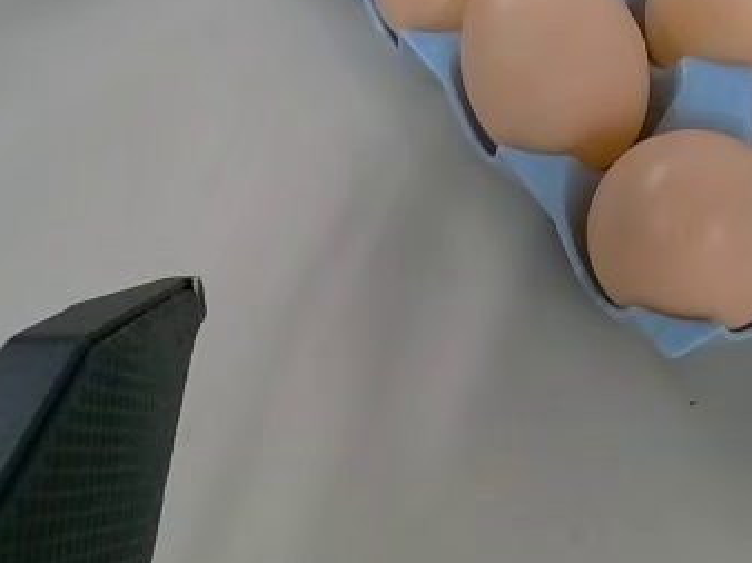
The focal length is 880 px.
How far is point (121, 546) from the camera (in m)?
0.077
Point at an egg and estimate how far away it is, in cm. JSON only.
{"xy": [690, 228], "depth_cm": 15.9}
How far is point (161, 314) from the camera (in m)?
0.091
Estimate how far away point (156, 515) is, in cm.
8.9
